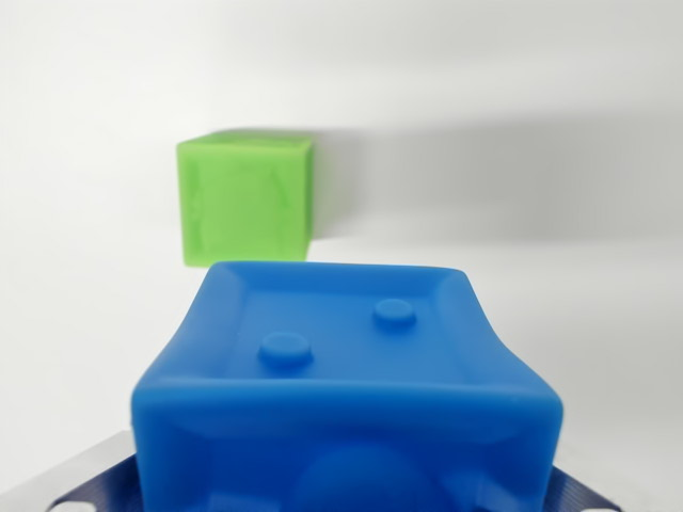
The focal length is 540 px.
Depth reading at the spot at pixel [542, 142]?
Approx. 277 mm.

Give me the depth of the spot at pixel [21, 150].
Approx. 282 mm.

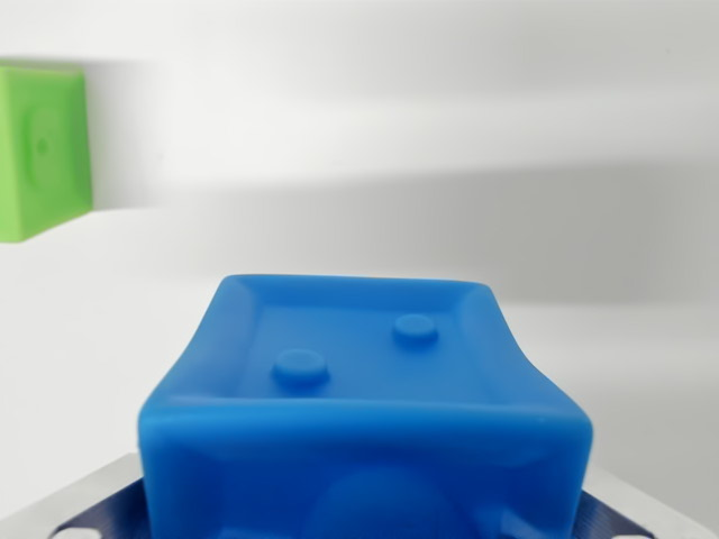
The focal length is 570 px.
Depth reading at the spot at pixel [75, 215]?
Approx. 222 mm.

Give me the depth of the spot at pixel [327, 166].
Approx. 230 mm.

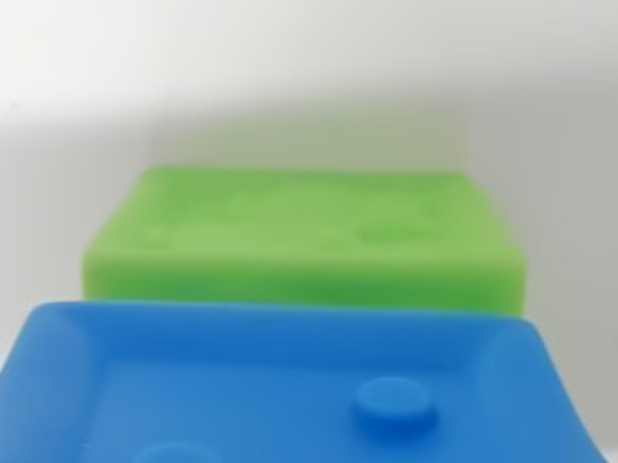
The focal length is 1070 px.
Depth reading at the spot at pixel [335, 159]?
Approx. 178 mm.

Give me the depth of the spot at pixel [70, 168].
Approx. 179 mm.

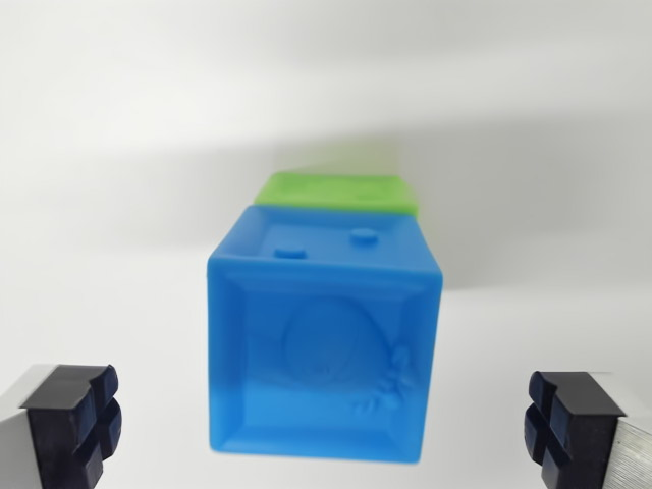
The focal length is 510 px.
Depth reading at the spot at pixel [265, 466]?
Approx. 261 mm.

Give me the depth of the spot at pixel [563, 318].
Approx. 235 mm.

